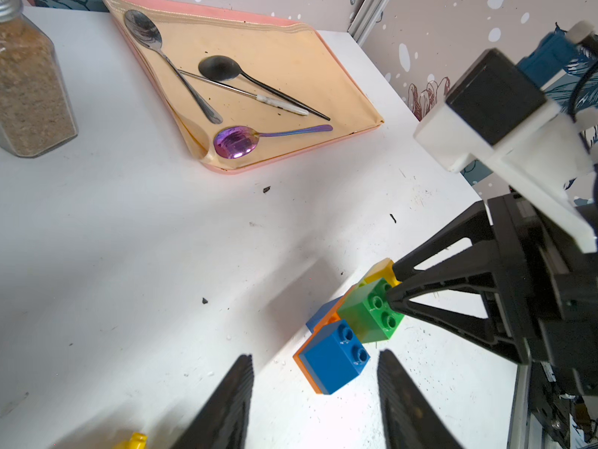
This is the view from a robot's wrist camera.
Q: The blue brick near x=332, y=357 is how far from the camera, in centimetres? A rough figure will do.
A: 17 cm
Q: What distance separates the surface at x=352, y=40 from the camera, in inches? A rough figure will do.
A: 25 in
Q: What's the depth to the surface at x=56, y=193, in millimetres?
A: 217 mm
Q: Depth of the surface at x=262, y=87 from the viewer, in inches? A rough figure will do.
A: 15 in
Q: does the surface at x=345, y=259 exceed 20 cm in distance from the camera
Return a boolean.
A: true
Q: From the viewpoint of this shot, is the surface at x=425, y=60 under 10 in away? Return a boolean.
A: false
